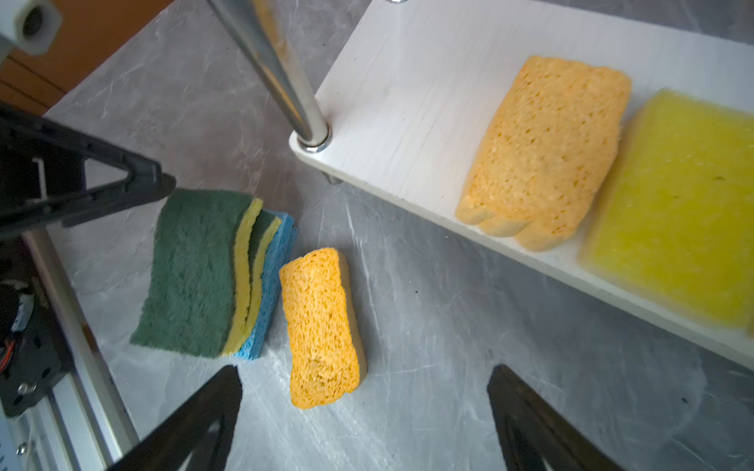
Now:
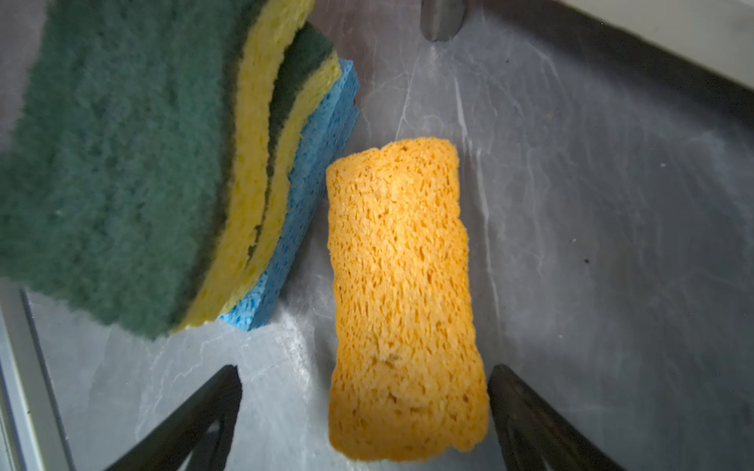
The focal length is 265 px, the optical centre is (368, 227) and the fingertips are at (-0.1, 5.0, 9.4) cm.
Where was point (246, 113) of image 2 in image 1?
[238, 264]
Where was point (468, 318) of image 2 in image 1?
[348, 331]
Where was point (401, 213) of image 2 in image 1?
[315, 287]
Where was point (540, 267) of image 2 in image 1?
[395, 298]
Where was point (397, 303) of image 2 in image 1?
[317, 330]
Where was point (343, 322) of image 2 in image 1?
[293, 345]
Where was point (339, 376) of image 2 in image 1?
[293, 371]
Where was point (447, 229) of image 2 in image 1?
[336, 291]
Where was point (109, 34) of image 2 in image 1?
[181, 243]
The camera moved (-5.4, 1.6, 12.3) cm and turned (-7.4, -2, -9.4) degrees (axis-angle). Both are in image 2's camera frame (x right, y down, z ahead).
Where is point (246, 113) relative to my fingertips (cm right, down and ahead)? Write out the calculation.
Same point in image 1: (238, 264)
Lens distortion: small, but non-square pixels can throw off triangulation
Depth ≈ 7.8 cm
Right of the camera ≈ -3.6 cm
Down from the camera ≈ -3.1 cm
From the fingertips = (right, down, depth) − fingertips = (-3.6, -3.1, 7.8) − (-0.1, 5.0, 9.4) = (-3.5, -8.1, -1.6) cm
Would closing now pinch that exact spot? no
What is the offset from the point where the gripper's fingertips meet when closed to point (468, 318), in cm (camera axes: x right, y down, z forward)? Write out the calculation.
Same point in image 1: (348, 331)
Lens distortion: small
Corrected for the turn = (348, 331) rotated by (7.4, 2, 9.4) degrees = (345, 289)
Parallax in x = 345 − 468 = -123 px
Pixels from centre = 345 − 368 = -23 px
Depth = (focal length × move right − pixels from centre × move ahead) ÷ parallax = (265 × (-5.4) − (-23) × 12.3) ÷ (-123) = (-1431 − (-282.9)) ÷ (-123) = -1148.1 ÷ (-123) = 9.3 cm
Right of the camera ≈ 3.6 cm
Down from the camera ≈ 3.0 cm
From the fingertips = (right, down, depth) − fingertips = (3.6, 3.0, 9.3) − (-0.1, 5.0, 9.4) = (3.7, -2.0, -0.1) cm
Would closing now pinch that exact spot? no
